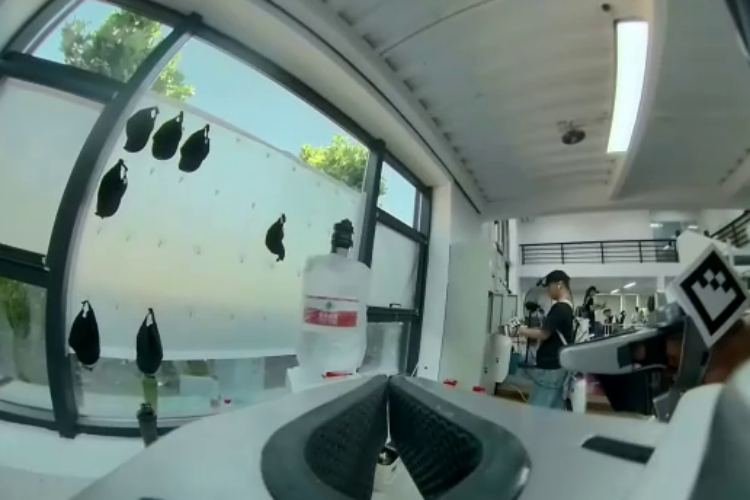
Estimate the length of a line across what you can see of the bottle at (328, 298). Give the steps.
Real size ≈ 22.7 cm
Edges: (303, 297), (365, 300)
Size in pixels = √((365 - 303)² + (300 - 297)²) = 62 px
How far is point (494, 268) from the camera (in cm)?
202.8
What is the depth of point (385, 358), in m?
2.029
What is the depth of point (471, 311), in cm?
200.2
